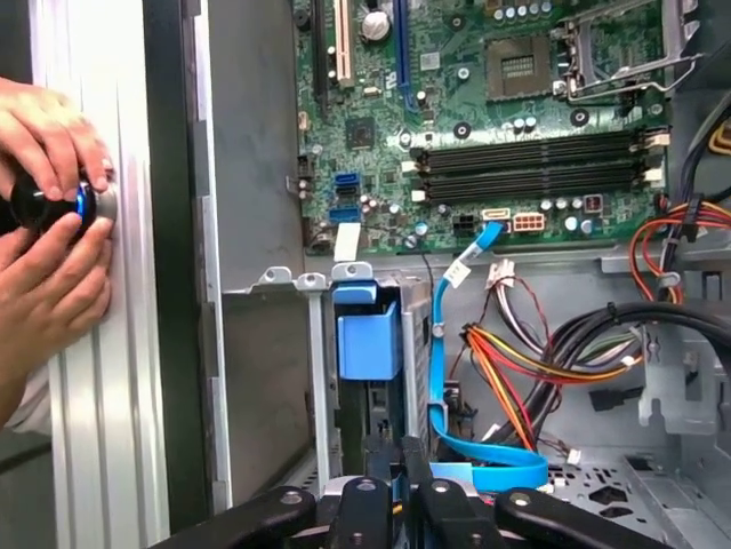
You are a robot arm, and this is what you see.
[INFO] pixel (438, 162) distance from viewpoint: 12.0 inches
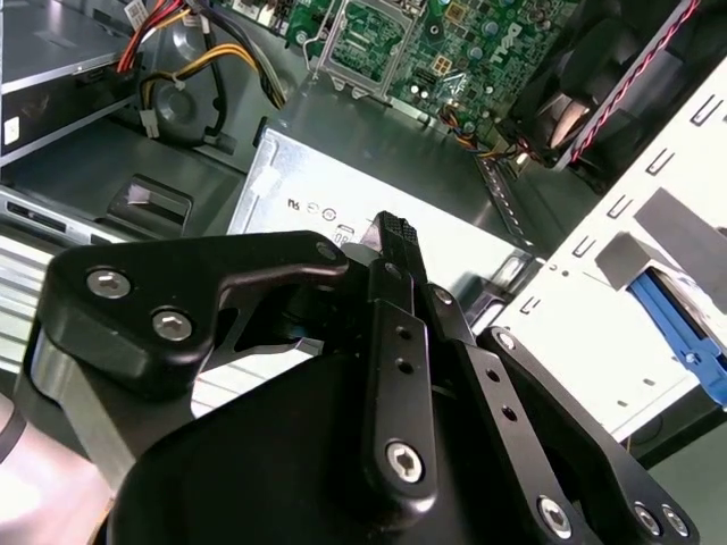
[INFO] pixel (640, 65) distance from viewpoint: 6.3 inches
